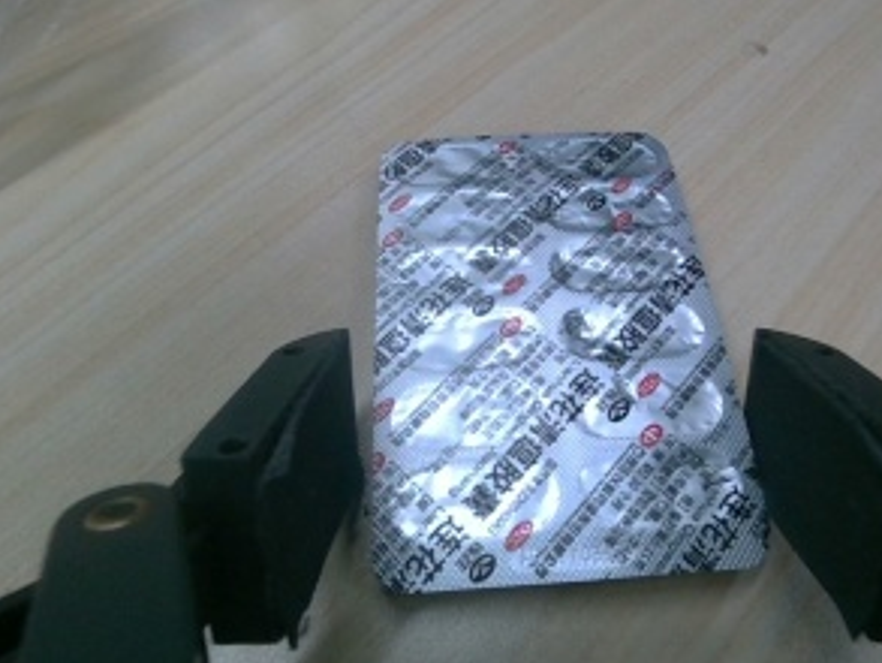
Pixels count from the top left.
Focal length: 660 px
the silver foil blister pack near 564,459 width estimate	5.1 cm
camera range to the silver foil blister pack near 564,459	8.8 cm
